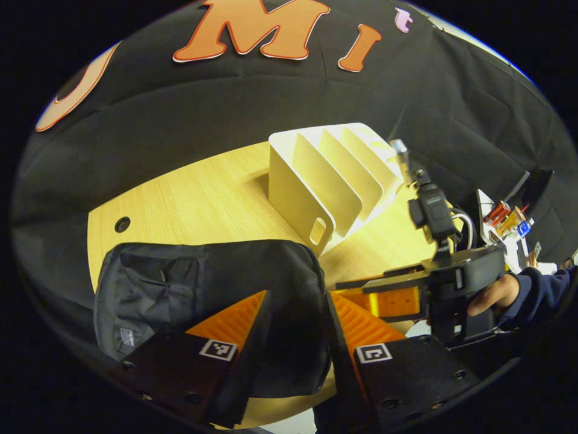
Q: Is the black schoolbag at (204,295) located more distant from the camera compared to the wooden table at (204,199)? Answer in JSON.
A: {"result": false}
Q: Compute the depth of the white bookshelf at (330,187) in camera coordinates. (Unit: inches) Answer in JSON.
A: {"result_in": 15.9}
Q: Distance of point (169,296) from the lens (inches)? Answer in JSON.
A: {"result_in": 10.4}
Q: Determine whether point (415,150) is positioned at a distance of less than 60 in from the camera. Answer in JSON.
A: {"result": true}
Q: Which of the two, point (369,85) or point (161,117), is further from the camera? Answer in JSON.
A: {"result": "point (369,85)"}
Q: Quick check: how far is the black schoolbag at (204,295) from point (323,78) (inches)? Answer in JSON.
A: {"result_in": 30.4}
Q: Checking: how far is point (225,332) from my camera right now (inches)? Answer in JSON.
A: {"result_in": 3.2}
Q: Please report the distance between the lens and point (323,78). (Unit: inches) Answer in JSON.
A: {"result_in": 19.6}
